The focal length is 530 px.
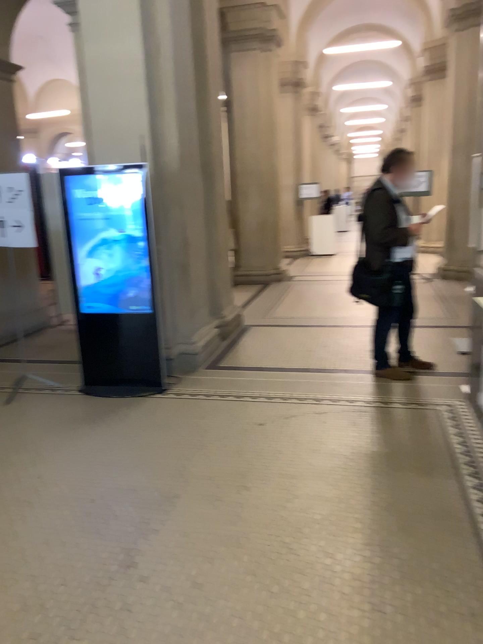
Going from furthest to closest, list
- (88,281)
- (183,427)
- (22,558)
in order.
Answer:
(88,281) > (183,427) > (22,558)

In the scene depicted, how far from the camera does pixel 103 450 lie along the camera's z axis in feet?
11.1

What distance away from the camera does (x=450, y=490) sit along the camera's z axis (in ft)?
9.00

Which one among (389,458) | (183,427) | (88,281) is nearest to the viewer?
(389,458)

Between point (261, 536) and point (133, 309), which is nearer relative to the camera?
point (261, 536)

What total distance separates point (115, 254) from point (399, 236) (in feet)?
7.32

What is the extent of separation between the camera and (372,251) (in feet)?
13.3

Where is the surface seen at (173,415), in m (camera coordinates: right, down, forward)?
(-0.51, 0.70, 3.91)

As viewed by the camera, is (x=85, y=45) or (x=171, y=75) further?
(x=171, y=75)

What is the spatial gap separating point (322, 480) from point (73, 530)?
1.30 meters

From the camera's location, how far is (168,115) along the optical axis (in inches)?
181

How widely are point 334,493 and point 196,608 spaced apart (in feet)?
3.29

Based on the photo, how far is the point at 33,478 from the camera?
3.08m

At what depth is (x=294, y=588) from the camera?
2121 mm

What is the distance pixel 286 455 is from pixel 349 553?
94cm

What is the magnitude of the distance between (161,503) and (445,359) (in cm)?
294

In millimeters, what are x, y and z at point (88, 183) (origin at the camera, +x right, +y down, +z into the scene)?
(-1227, -1084, 4227)

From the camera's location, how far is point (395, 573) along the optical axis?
217 cm

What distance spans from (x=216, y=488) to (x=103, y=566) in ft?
2.48

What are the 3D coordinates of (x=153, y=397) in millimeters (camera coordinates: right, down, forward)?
(-716, 622, 4277)

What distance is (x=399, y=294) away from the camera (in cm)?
414

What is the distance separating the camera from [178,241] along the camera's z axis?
493cm

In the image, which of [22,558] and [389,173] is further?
[389,173]
